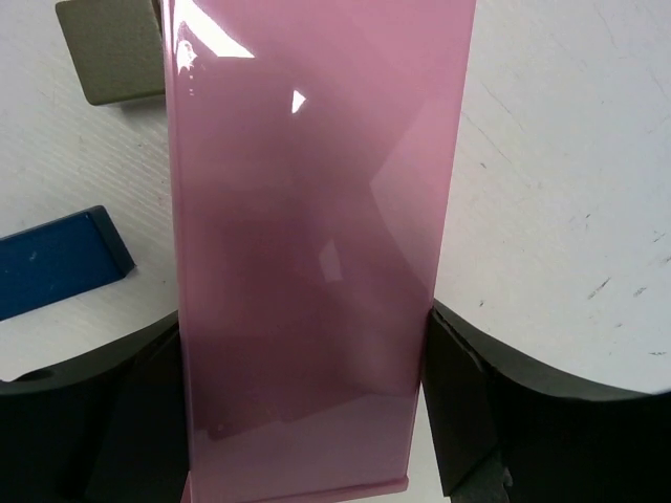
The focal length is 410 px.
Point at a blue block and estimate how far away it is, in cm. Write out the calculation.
Position in the image: (76, 254)
Edges: (44, 225), (69, 297)
Size in the image = √((69 - 44)² + (297 - 225)²) = 76 px
Real size ≈ 2.9 cm
Depth = focal length · real size / size in the image = 410 · 2.9 / 76 = 15.6 cm
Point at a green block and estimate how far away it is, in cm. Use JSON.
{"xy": [112, 36], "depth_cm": 12.3}
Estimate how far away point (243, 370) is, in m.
0.111
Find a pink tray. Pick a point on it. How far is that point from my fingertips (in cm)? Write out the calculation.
Where the fingertips would meet: pixel (318, 303), depth ≈ 14.9 cm
Pink tray: pixel (312, 109), depth ≈ 9.4 cm
Ahead = object depth - fingertip depth = 9.4 - 14.9 = -5.5 cm
Right of the fingertips ≈ 0.1 cm
Down from the fingertips ≈ -5.1 cm
Straight-line distance = √(ahead² + right² + down²) = √((-5.5)² + 0.1² + (-5.1)²) = 7.5 cm
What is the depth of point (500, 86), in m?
0.172
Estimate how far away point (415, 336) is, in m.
0.121
